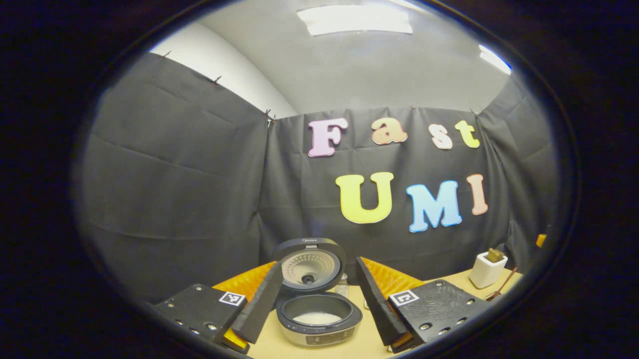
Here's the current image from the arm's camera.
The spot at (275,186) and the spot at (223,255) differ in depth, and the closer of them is the spot at (223,255).
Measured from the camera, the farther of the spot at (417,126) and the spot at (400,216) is the spot at (417,126).
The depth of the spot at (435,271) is five hundred ninety-nine millimetres.
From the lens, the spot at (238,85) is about one thousand four hundred ninety-seven millimetres away.
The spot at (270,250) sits nine hundred twenty-two millimetres from the camera.
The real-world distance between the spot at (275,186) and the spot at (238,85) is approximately one thousand six hundred seventy-two millimetres.
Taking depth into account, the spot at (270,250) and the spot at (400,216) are eight hundred thirty-eight millimetres apart.
